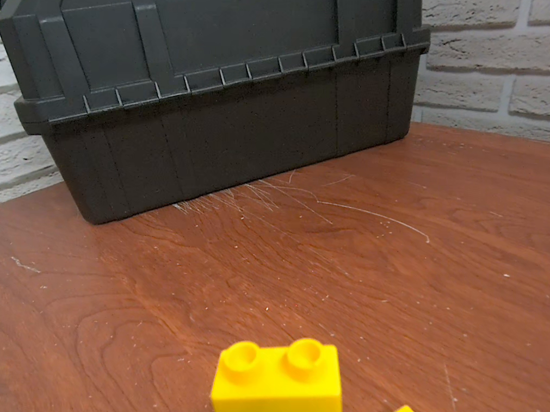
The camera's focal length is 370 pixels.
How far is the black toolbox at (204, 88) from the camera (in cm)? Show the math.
True span ~ 40.0 cm
Edges: (16, 110), (417, 64)
Span in the image = sqrt((417 - 16)**2 + (110 - 64)**2) = 404 px
Distance = focal length * true span / span in the image = 370 * 40.0 / 404 = 36.6 cm
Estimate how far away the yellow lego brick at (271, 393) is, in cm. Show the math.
True span ~ 2.9 cm
Edges: (211, 394), (341, 392)
Span in the image = sqrt((341 - 211)**2 + (394 - 392)**2) = 130 px
Distance = focal length * true span / span in the image = 370 * 2.9 / 130 = 8.3 cm
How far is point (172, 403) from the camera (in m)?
0.192
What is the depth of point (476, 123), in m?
0.519
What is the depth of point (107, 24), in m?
0.295
